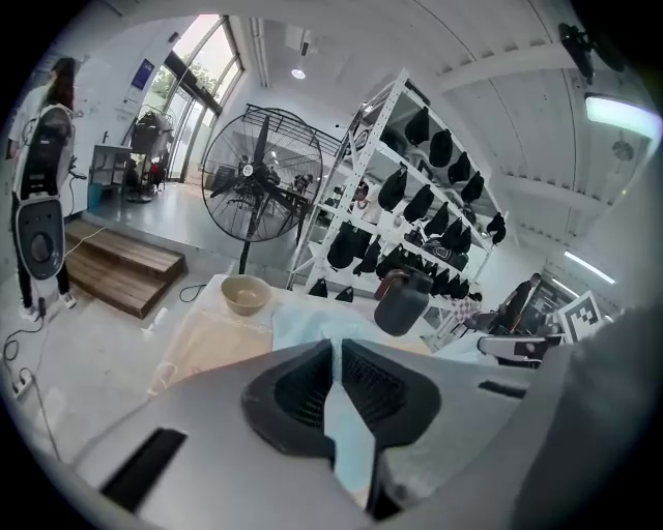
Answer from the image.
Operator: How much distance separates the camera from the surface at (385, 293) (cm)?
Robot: 49.7
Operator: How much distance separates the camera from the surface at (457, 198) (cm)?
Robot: 120.6
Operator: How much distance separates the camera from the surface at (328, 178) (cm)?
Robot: 123.8
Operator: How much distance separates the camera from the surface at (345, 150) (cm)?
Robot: 114.9
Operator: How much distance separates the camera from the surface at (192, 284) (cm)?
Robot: 114.3
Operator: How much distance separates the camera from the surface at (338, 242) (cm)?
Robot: 79.3
